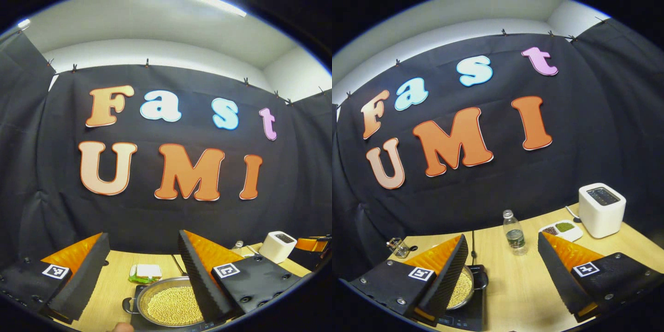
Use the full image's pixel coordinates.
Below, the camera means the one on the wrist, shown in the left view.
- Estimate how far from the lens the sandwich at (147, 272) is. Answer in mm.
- Approximately 460 mm
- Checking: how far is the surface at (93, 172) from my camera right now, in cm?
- Approximately 69.3 cm
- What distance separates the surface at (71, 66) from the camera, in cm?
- Approximately 75.4 cm
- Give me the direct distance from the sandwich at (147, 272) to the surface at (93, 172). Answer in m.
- Approximately 0.609 m
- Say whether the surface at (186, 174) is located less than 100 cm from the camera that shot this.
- Yes
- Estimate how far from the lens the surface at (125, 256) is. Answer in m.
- Approximately 0.605 m
